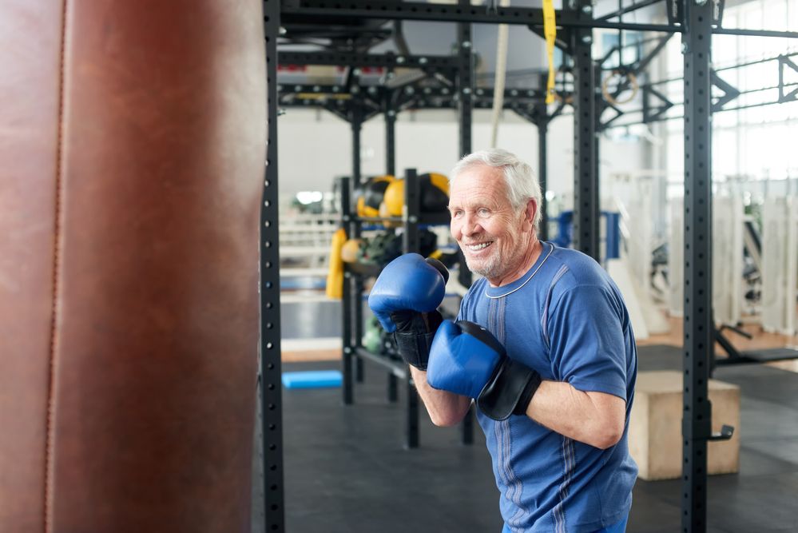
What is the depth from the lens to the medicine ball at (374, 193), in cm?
562.3
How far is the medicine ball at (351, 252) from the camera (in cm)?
585.9
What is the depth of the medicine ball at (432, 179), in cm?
476.2
